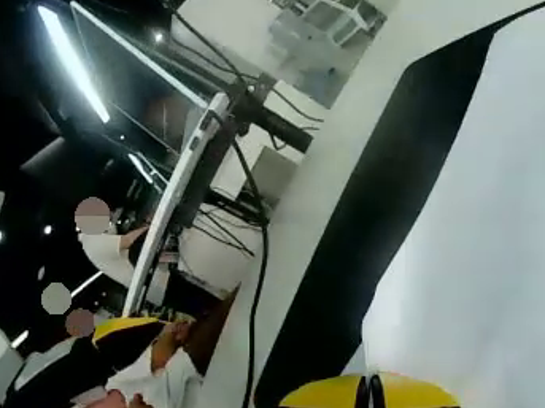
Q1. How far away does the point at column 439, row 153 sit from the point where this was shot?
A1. Approx. 166 mm

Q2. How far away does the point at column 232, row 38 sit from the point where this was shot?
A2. Approx. 3914 mm

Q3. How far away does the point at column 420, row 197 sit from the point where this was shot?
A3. Approx. 162 mm

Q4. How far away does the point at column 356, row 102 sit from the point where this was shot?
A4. Approx. 360 mm

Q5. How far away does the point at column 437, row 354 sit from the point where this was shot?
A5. Approx. 100 mm

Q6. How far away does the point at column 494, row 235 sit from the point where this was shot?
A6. Approx. 103 mm

